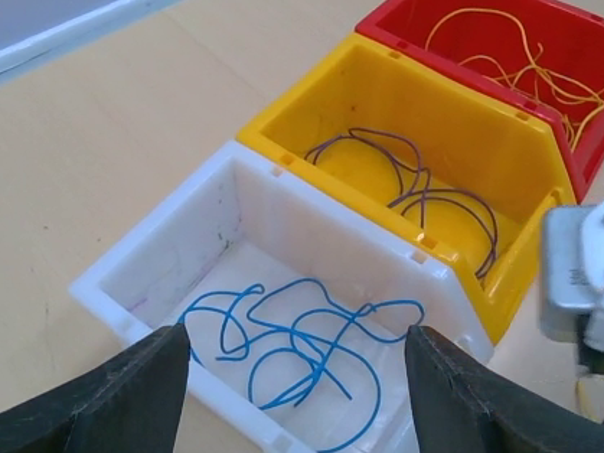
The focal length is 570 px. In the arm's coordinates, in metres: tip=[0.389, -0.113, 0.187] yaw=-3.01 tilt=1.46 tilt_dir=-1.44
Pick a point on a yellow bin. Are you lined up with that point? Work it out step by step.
Yellow bin: at (482, 146)
Where the gripper would land if lowered straight down: (299, 440)
Error right in the picture: about 0.112 m
Error up in the picture: about 0.189 m
Picture right, in the arm's axes = (cos(yaw), sin(yaw)) = (cos(-3.01), sin(-3.01)) = (-0.991, -0.131)
Picture up, in the arm's axes = (-sin(yaw), cos(yaw)) = (0.131, -0.991)
Move = error right * picture right + error up * picture up = 0.112 * (-0.991, -0.131) + 0.189 * (0.131, -0.991) = (-0.086, -0.202) m
Goal = tip + move = (0.389, -0.113) + (-0.086, -0.202) = (0.303, -0.315) m
Length of the move = sqrt((-0.086)^2 + (-0.202)^2) = 0.220 m
Lined up (within 0.02 m)? 0.220 >= 0.02, so no
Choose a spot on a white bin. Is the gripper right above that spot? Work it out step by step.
White bin: at (242, 222)
Where the gripper would land if lowered straight down: (299, 440)
Error right in the picture: about -0.036 m
Error up in the picture: about 0.146 m
Picture right, in the arm's axes = (cos(yaw), sin(yaw)) = (cos(-3.01), sin(-3.01)) = (-0.991, -0.131)
Picture up, in the arm's axes = (-sin(yaw), cos(yaw)) = (0.131, -0.991)
Move = error right * picture right + error up * picture up = -0.036 * (-0.991, -0.131) + 0.146 * (0.131, -0.991) = (0.055, -0.140) m
Goal = tip + move = (0.389, -0.113) + (0.055, -0.140) = (0.444, -0.253) m
Length of the move = sqrt(0.055^2 + (-0.140)^2) = 0.150 m
Lined up (within 0.02 m)? 0.150 >= 0.02, so no
